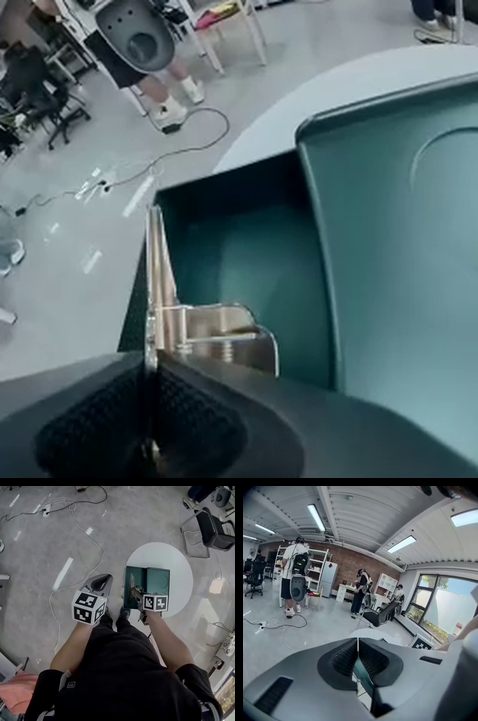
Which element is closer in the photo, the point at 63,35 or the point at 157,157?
the point at 157,157

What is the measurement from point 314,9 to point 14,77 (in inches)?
113.12

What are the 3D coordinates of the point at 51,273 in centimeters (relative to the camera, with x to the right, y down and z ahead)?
(-112.9, 23.4, 132.3)

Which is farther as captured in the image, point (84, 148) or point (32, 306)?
point (84, 148)

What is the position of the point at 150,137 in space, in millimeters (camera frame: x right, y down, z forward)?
(-585, -721, 1672)

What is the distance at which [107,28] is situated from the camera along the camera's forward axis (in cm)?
93.6

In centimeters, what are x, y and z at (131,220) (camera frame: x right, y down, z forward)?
(-56.2, -9.5, 130.2)

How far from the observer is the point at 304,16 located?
1810mm

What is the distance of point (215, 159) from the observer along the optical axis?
130.8 cm

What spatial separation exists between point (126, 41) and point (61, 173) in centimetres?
151.3

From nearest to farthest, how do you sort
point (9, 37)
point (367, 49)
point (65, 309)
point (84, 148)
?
point (65, 309)
point (367, 49)
point (84, 148)
point (9, 37)

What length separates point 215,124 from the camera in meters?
1.461

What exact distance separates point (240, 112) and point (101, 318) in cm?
132.0

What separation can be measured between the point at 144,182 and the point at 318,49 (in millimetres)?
1399

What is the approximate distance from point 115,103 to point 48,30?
3460 millimetres

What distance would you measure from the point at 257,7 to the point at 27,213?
3.170 metres

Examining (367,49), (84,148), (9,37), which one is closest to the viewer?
(367,49)

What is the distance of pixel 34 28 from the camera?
3.008 meters

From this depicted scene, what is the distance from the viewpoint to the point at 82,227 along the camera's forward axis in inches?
56.47

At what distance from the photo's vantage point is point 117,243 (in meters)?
1.247

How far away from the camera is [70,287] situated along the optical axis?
1.205 meters

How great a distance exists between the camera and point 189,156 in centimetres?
140.3

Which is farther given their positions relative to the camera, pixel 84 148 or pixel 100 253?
pixel 84 148
